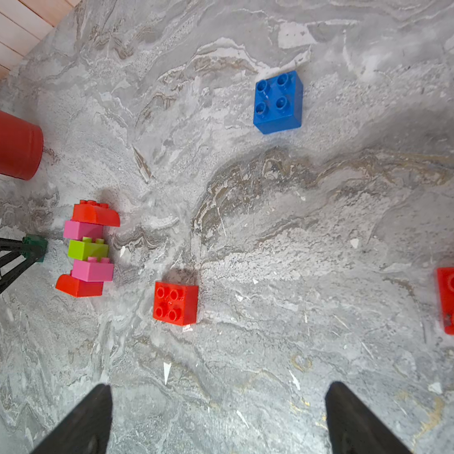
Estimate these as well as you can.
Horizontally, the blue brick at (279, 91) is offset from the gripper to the right.
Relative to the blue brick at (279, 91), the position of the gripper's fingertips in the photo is lower.
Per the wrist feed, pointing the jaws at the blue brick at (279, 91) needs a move up.
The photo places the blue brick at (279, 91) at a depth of 206 millimetres.
